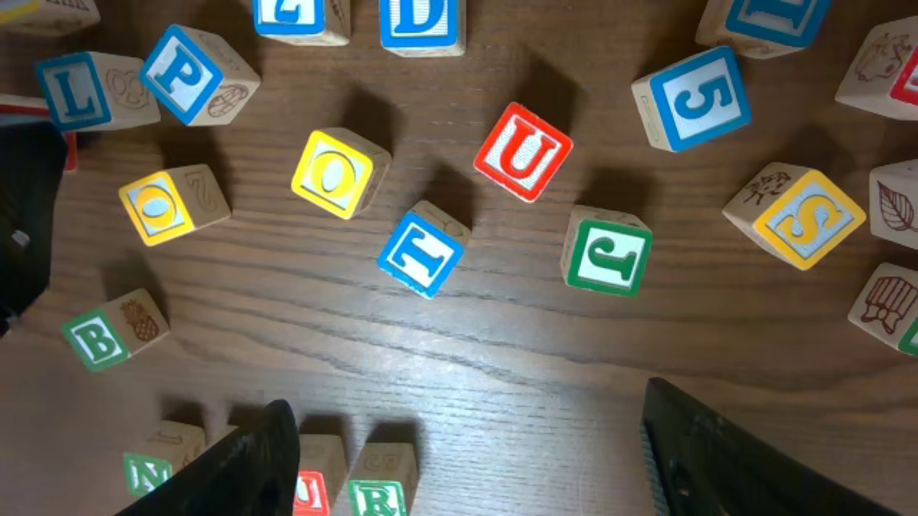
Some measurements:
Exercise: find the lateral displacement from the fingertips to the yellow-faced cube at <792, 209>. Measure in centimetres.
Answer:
Right by 12.9 centimetres.
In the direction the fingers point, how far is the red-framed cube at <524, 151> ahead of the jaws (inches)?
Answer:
Around 4.5 inches.
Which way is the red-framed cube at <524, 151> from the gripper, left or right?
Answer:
Right.
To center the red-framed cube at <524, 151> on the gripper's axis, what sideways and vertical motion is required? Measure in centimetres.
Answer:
Right by 2.7 centimetres and up by 3.2 centimetres.
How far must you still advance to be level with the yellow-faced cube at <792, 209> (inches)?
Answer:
Around 3.8 inches.
